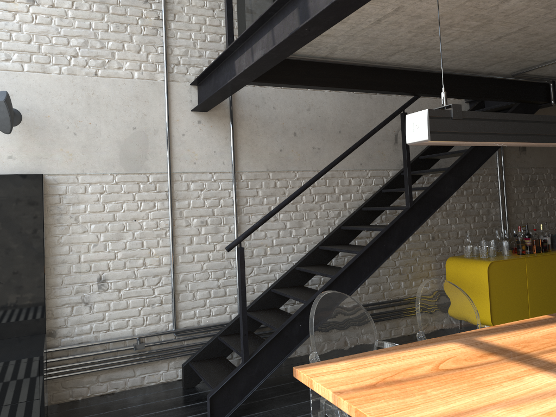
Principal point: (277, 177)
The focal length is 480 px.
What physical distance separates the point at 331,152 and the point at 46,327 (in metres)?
2.87

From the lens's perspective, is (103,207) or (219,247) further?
(219,247)

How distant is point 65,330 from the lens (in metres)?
3.66

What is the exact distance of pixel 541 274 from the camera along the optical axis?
16.2 ft

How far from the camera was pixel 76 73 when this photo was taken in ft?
12.5

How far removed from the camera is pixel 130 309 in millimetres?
3865

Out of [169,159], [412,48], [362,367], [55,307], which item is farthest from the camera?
[169,159]

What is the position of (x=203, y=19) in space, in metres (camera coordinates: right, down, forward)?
(-0.66, -1.40, 4.29)

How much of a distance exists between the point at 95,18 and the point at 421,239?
12.4ft

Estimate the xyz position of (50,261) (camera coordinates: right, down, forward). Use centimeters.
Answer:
(-173, 64, 364)

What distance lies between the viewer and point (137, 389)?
3826 mm

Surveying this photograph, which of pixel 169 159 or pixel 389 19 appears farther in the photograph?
pixel 169 159

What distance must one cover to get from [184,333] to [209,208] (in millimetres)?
1061

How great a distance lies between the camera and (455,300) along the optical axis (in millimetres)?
2754

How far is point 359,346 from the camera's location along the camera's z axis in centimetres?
246

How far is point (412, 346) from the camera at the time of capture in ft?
7.31

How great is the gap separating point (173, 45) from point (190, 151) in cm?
93

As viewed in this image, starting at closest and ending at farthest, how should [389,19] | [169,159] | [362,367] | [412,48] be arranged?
1. [362,367]
2. [389,19]
3. [412,48]
4. [169,159]

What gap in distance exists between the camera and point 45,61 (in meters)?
3.73

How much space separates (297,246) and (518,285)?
2.27m

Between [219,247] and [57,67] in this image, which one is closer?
[57,67]

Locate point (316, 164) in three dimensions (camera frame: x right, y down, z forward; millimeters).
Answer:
(371, -121, 4656)

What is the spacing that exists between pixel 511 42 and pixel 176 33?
266cm
